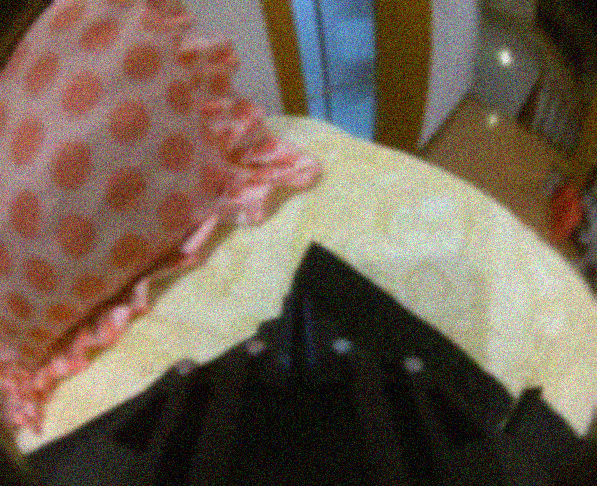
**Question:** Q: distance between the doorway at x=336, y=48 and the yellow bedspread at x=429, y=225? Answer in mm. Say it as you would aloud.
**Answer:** one thousand seventy-five millimetres

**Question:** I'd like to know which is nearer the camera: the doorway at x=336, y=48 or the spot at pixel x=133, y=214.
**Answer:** the spot at pixel x=133, y=214

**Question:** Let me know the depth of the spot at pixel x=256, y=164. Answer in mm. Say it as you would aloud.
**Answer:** two hundred fifteen millimetres

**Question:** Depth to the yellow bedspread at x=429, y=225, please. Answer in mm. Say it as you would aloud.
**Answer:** one hundred fifty-five millimetres

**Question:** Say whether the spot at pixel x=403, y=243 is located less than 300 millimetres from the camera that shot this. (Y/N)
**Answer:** Y

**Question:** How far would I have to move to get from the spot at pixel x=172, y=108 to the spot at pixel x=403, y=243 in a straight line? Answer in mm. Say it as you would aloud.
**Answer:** two hundred three millimetres

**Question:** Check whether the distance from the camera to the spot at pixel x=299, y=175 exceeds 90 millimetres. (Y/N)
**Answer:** Y

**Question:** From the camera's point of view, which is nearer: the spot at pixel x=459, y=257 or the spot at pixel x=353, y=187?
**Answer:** the spot at pixel x=459, y=257

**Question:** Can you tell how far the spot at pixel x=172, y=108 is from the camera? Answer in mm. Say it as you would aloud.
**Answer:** one hundred thirty-nine millimetres

